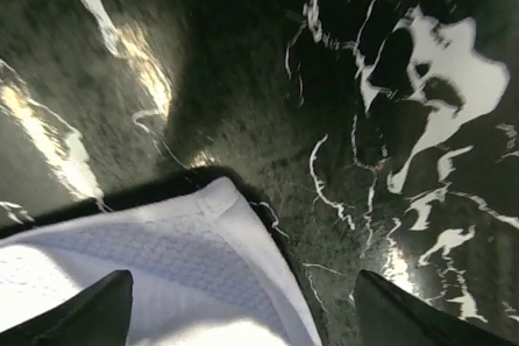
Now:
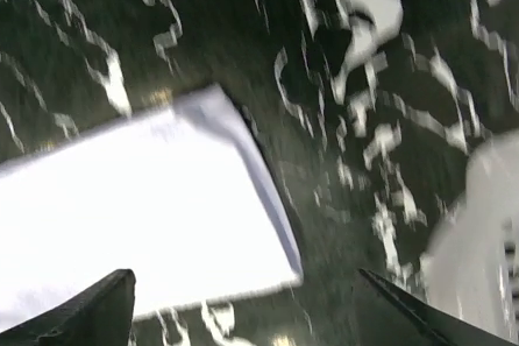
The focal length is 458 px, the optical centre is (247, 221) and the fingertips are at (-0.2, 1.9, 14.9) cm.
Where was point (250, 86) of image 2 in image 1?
[272, 174]
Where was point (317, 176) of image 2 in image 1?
[354, 275]
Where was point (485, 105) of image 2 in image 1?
out of view
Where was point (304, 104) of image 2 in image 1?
[346, 199]
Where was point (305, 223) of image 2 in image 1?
[333, 321]
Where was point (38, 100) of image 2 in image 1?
out of view
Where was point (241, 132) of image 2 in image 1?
[255, 227]
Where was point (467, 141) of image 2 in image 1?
out of view
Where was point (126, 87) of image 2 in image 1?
[94, 172]
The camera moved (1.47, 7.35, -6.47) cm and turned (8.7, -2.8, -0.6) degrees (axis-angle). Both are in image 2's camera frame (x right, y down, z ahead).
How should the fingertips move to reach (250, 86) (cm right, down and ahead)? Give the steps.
In image 1: (272, 174)
Lens distortion: small
Corrected for the turn = (272, 174) rotated by (-8.7, 2.8, 0.6) degrees = (295, 244)
Shift in y = 244 - 86 = 158 px
Pixels from centre = 244 - 221 = 23 px
Depth = (focal length * move down - pixels from centre * move ahead) / shift = (458 * 7.35 - 23 * (-6.47)) / 158 = (3366.3 - (-148.81)) / 158 = 3515.11 / 158 = 22.2 cm
Right of the camera = (x - centre x) * depth / focal length = (250 - 247) * 22.2 / 458 = 0.1 cm
Down from the camera = (y - centre y) * depth / focal length = (86 - 221) * 22.2 / 458 = -6.5 cm
Offset = (right, down, depth) - fingertips = (0.1, -6.5, 22.2) - (-0.2, 1.9, 14.9) = (0.3, -8.4, 7.3) cm
Between the fingers? no
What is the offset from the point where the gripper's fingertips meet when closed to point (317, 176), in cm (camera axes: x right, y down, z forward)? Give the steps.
In image 1: (354, 275)
Lens distortion: small
Corrected for the turn = (354, 275) rotated by (-8.7, 2.8, 0.6) degrees = (381, 350)
Shift in y = 350 - 176 = 174 px
Pixels from centre = 350 - 221 = 129 px
Depth = (focal length * move down - pixels from centre * move ahead) / shift = (458 * 7.35 - 129 * (-6.47)) / 174 = (3366.3 - (-834.63)) / 174 = 4200.93 / 174 = 24.1 cm
Right of the camera = (x - centre x) * depth / focal length = (317 - 247) * 24.1 / 458 = 3.7 cm
Down from the camera = (y - centre y) * depth / focal length = (176 - 221) * 24.1 / 458 = -2.4 cm
Offset = (right, down, depth) - fingertips = (3.7, -2.4, 24.1) - (-0.2, 1.9, 14.9) = (3.9, -4.3, 9.2) cm
Between the fingers? no
